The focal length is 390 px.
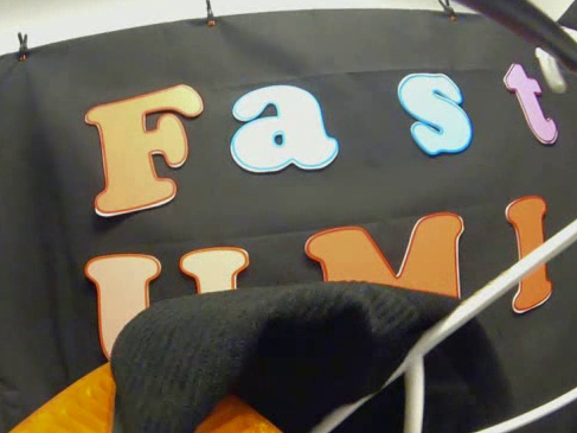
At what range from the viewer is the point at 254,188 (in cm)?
74.4

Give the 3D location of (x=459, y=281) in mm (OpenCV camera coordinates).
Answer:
(389, 162, 767)

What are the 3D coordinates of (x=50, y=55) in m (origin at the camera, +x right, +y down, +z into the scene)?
(-0.574, -0.472, 0.736)

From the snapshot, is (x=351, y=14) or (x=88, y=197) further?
(x=351, y=14)

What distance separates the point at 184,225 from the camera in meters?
0.70

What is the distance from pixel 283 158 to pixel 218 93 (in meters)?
0.22

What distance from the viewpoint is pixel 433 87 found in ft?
2.81

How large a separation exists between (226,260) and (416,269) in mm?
393

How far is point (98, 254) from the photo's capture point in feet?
2.19

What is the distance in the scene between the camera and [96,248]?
668 mm

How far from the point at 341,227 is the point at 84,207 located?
1.702ft

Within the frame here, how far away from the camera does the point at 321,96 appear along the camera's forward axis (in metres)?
0.81

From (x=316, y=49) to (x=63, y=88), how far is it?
630 millimetres

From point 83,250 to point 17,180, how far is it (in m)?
0.24

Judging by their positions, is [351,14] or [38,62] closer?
[38,62]

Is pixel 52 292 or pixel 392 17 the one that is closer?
pixel 52 292

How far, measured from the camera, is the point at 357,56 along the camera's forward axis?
861mm

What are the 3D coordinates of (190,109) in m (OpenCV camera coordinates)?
(-0.201, -0.258, 0.756)

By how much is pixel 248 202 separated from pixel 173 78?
1.192 feet

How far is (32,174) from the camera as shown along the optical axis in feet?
2.21

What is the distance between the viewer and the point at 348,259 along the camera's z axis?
742 mm
